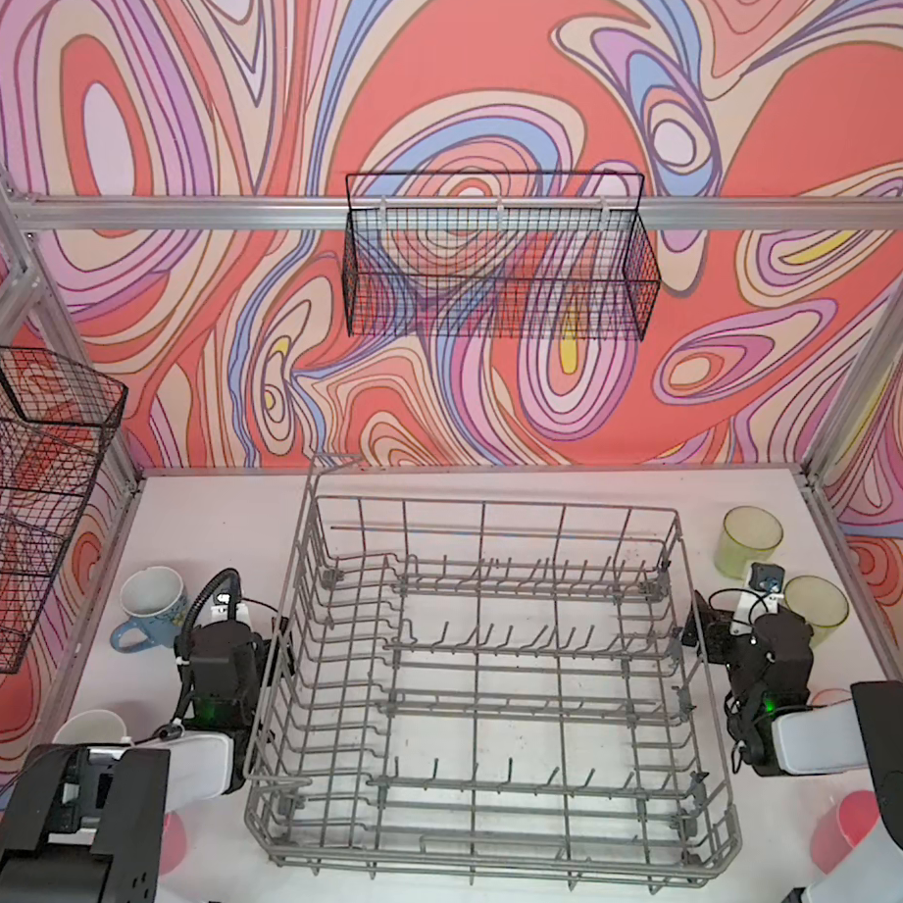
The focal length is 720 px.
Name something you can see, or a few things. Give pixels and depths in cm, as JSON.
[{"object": "blue floral ceramic mug", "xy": [152, 598], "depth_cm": 96.9}, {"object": "grey wire dish rack", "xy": [444, 685], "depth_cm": 95.5}]
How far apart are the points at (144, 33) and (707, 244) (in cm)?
74.2
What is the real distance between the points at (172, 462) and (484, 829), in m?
0.824
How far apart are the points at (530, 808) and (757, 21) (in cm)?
93.5
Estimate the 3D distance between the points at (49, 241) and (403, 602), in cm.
67.7
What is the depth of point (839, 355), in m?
1.124
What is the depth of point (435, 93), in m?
0.863
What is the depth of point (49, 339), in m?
1.032
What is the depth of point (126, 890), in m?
0.446
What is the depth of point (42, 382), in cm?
98.4
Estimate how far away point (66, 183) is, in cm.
90.2
